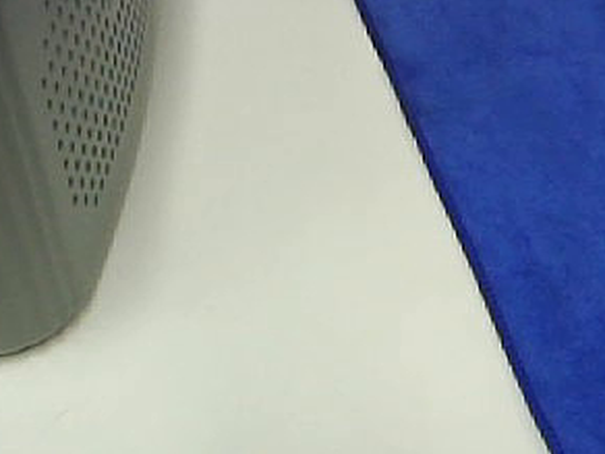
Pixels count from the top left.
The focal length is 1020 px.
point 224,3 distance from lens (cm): 62.0
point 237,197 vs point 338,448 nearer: point 338,448
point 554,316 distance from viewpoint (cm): 45.0
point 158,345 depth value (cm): 44.8
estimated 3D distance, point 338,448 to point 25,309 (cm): 14.0
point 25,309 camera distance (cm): 42.3
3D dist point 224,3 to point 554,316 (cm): 28.9
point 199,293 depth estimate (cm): 46.8
